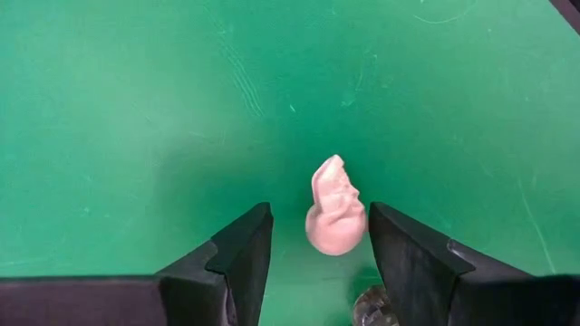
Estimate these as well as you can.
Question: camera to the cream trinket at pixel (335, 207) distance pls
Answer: approximately 0.106 m

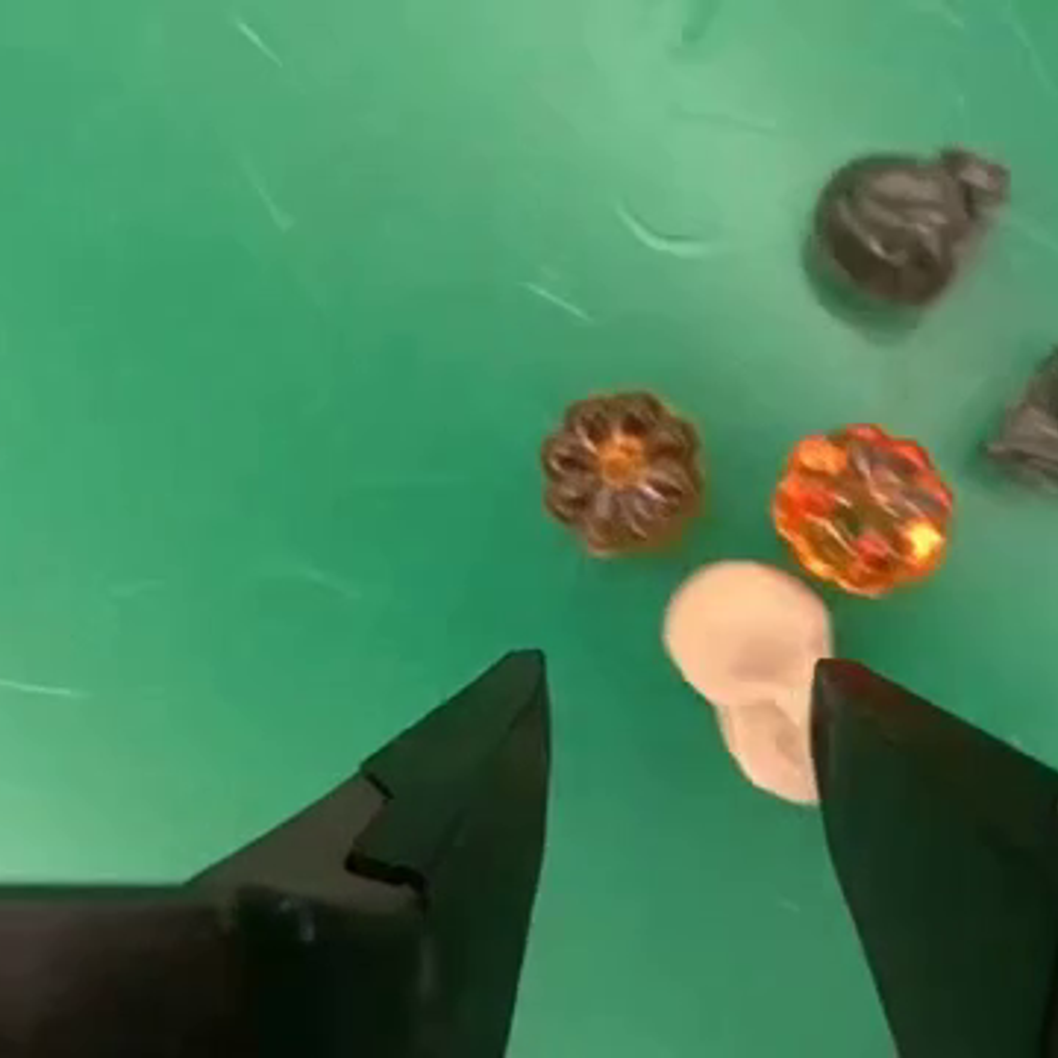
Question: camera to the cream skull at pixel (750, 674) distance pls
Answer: approximately 0.116 m

